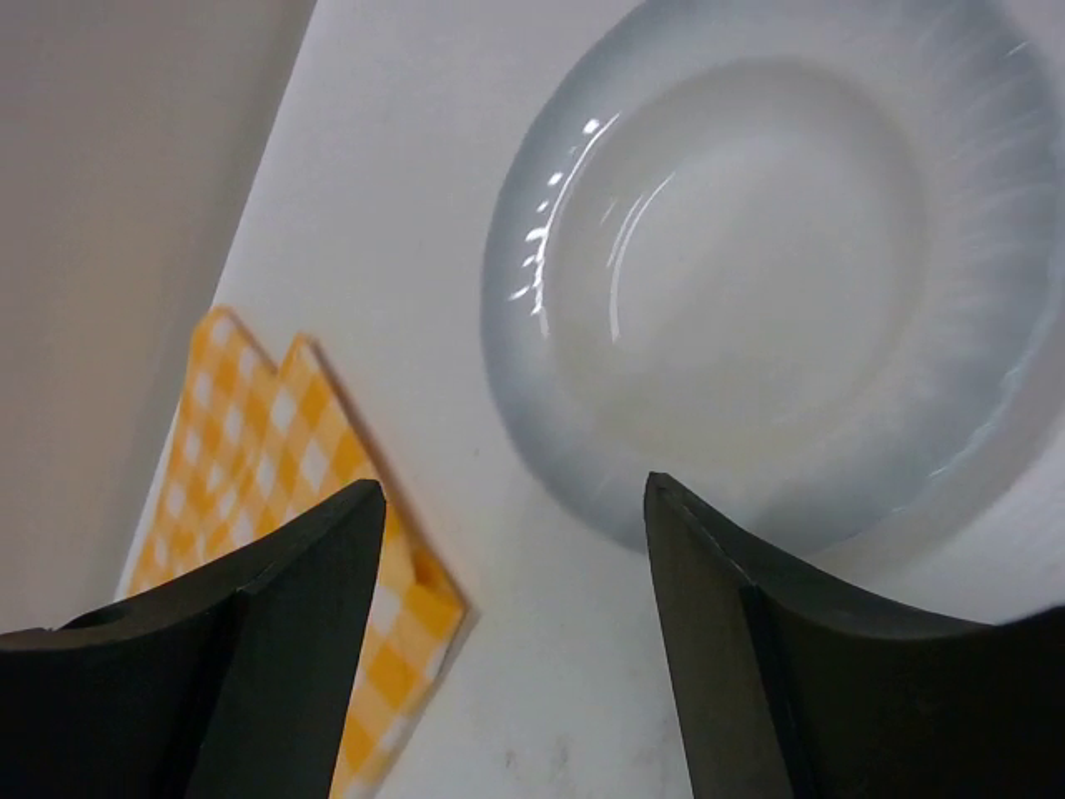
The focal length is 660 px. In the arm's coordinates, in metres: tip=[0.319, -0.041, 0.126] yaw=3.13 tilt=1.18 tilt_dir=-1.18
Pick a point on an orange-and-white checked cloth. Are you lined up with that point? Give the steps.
Orange-and-white checked cloth: pixel (263, 445)
Spot straight below the gripper: (727, 489)
Offset right in the image ≈ -0.320 m
Offset up in the image ≈ 0.034 m
Image right, in the arm's axes = (cos(yaw), sin(yaw)) = (cos(3.13), sin(3.13)) = (-1.000, 0.012)
Image up, in the arm's axes = (-sin(yaw), cos(yaw)) = (-0.012, -1.000)
Move = offset right * image right + offset up * image up = -0.320 * (-1.000, 0.012) + 0.034 * (-0.012, -1.000) = (0.320, -0.038) m
New position = tip + move = (0.319, -0.041) + (0.320, -0.038) = (0.639, -0.079) m
Length of the move = sqrt(0.320^2 + (-0.038)^2) = 0.322 m
Lined up (within 0.02 m)? 0.322 >= 0.02, so no
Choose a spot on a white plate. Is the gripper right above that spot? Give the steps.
White plate: pixel (771, 265)
Spot straight below the gripper: (727, 489)
Offset right in the image ≈ 0.022 m
Offset up in the image ≈ 0.070 m
Image right, in the arm's axes = (cos(yaw), sin(yaw)) = (cos(3.13), sin(3.13)) = (-1.000, 0.012)
Image up, in the arm's axes = (-sin(yaw), cos(yaw)) = (-0.012, -1.000)
Move = offset right * image right + offset up * image up = 0.022 * (-1.000, 0.012) + 0.070 * (-0.012, -1.000) = (-0.023, -0.070) m
New position = tip + move = (0.319, -0.041) + (-0.023, -0.070) = (0.296, -0.111) m
Length of the move = sqrt((-0.023)^2 + (-0.070)^2) = 0.074 m
Lined up (within 0.02 m)? 0.074 >= 0.02, so no
